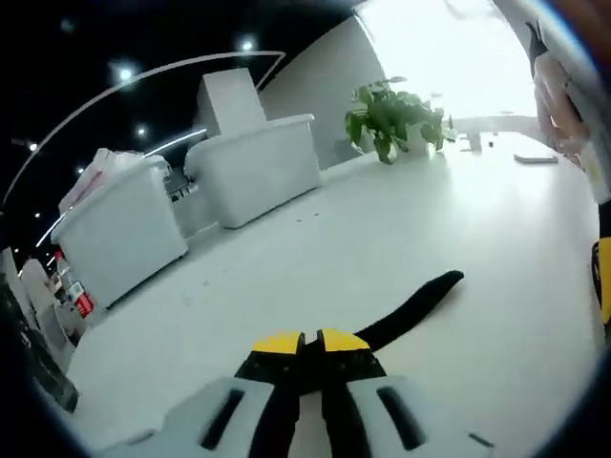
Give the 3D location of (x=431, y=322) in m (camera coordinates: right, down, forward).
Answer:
(0.076, 0.057, 0.103)

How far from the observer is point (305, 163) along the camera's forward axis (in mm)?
593

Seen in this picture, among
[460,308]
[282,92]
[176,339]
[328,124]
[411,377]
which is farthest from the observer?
[282,92]

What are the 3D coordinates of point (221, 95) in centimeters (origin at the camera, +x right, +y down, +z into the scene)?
(-124.2, -189.3, 209.6)

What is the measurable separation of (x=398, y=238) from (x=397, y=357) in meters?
0.141

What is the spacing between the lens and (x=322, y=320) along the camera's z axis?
0.143 m

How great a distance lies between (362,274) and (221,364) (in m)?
0.146

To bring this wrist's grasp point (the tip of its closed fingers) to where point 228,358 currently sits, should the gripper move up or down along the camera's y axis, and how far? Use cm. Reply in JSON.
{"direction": "down", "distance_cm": 4.9}

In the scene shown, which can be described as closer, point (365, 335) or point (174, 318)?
point (365, 335)

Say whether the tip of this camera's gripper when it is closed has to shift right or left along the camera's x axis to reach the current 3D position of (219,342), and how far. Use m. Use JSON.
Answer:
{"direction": "left", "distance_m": 0.081}

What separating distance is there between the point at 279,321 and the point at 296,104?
3.606 m

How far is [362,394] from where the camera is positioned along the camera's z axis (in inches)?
1.86

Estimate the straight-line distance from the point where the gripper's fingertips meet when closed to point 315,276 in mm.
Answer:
77

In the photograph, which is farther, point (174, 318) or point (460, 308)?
point (174, 318)

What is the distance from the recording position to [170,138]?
3.472 meters

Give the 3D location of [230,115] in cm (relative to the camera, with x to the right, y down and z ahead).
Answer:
(-110.3, -158.6, 223.1)

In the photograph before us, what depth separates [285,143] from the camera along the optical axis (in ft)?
1.746

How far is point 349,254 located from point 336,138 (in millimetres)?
2949

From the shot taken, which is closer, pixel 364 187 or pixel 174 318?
pixel 174 318

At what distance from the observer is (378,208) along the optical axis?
12.19 inches

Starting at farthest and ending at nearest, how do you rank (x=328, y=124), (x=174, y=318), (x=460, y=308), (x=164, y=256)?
(x=328, y=124)
(x=164, y=256)
(x=174, y=318)
(x=460, y=308)

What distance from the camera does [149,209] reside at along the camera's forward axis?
0.369m

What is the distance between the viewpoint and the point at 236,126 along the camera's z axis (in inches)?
90.79

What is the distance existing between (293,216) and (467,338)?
386 mm

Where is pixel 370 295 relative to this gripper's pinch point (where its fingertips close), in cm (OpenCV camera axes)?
(4.9, -0.2, 2.4)

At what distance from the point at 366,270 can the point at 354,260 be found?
26mm

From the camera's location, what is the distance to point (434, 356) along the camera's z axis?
3.19 inches
